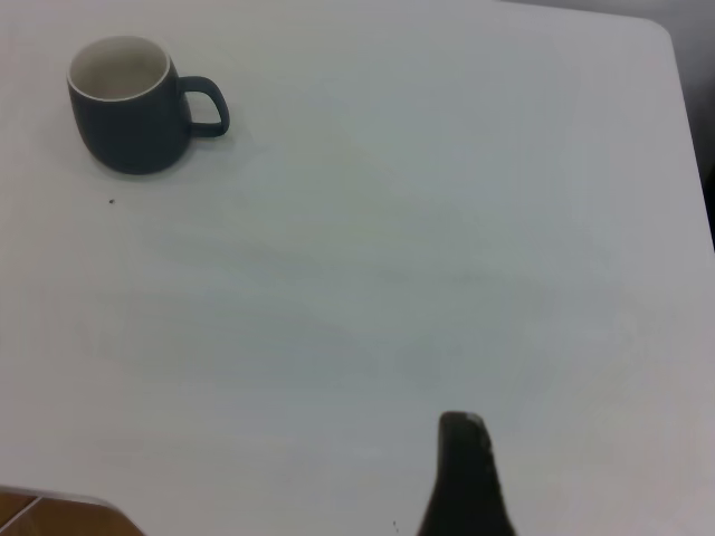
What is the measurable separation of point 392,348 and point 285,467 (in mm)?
121

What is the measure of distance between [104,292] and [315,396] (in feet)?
0.627

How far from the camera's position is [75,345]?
0.520 m

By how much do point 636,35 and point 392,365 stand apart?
471mm

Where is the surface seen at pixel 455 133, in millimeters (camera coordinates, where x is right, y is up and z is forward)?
(99, 134, 647)

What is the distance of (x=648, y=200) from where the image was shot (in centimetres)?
61.1

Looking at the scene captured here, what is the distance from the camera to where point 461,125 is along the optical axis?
2.140 ft

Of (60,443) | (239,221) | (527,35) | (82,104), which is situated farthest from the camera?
(527,35)

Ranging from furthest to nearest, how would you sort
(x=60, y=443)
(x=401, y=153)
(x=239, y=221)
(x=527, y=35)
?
(x=527, y=35), (x=401, y=153), (x=239, y=221), (x=60, y=443)

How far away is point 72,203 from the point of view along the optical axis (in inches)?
23.20

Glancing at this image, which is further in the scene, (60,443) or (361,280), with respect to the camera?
(361,280)

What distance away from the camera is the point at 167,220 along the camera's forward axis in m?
0.583

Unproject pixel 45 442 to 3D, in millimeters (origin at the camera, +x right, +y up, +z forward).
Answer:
(-214, -119, 481)

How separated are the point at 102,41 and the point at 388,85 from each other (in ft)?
0.881

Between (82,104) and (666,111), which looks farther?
(666,111)

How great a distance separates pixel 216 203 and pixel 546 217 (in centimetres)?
29.0

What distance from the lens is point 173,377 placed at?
0.508 m

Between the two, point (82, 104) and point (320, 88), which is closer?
point (82, 104)

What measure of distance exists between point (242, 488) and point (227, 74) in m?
0.407

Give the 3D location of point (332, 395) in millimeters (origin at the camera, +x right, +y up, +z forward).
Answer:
(-14, -91, 505)

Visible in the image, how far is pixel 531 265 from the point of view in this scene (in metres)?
0.571

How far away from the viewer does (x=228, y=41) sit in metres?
0.702

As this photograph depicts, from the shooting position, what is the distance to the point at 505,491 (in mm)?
473
